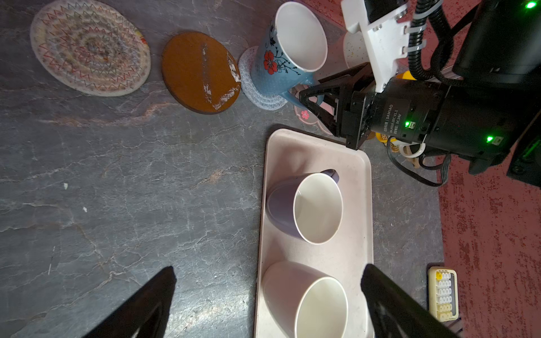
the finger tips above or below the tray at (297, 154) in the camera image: below
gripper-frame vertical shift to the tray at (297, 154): 2 inches down
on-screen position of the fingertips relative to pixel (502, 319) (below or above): above
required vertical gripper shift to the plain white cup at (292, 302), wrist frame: 5 inches down
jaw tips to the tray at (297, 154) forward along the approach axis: 10 inches
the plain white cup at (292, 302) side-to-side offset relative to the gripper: 1 inch to the right
